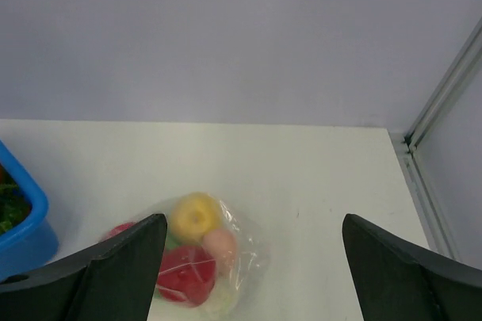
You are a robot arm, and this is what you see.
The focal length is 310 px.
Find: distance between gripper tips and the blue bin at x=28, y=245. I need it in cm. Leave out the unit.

39.9

